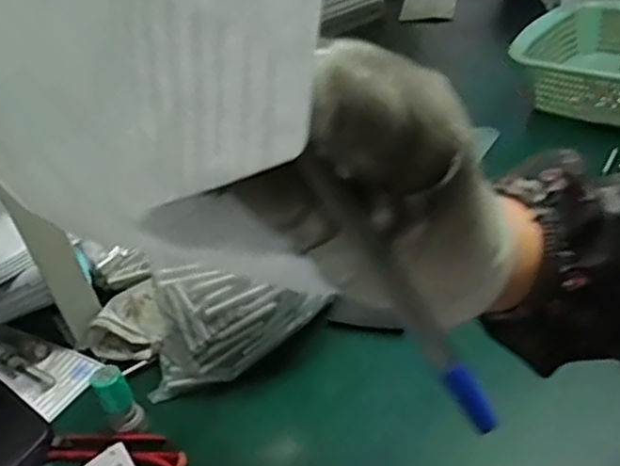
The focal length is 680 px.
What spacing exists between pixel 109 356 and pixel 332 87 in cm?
47.7

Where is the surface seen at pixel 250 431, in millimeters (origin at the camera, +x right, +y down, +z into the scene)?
(-45, 154, 524)

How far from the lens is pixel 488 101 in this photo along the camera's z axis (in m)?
1.324

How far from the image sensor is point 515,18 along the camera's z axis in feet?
4.202

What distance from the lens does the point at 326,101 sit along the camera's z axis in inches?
6.00

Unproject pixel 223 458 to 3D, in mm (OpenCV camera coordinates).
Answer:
(-66, 175, 524)

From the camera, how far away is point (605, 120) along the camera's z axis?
76.9 cm

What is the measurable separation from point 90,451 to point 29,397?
93 millimetres

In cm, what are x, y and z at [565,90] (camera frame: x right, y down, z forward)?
(29.5, -16.3, 77.1)

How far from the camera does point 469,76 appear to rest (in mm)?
1293

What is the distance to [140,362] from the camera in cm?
55.8

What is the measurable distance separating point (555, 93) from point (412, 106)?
2.244 ft

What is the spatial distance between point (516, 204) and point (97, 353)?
1.426 feet

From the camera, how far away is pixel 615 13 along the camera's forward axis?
0.896 m

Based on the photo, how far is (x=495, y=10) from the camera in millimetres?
1297

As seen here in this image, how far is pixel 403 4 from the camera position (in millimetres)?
1247

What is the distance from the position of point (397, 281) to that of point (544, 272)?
8.1 centimetres

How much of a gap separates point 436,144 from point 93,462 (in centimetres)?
40.0
